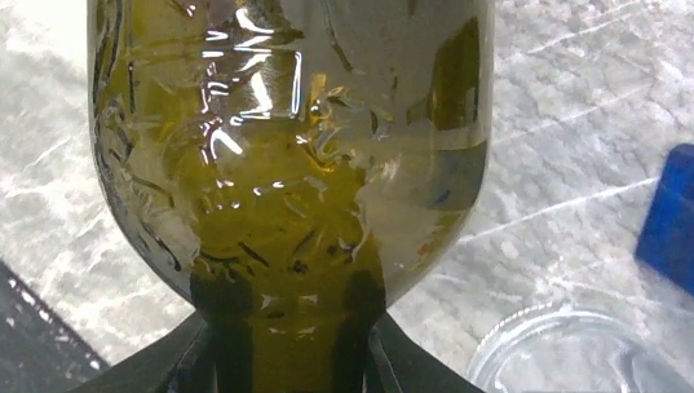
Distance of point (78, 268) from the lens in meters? 0.291
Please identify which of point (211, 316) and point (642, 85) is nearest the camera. point (211, 316)
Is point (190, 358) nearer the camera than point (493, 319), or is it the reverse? point (190, 358)
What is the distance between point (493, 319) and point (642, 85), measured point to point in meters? 0.129
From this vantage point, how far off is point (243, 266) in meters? 0.098
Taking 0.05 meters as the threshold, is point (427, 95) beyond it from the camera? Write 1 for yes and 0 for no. 1
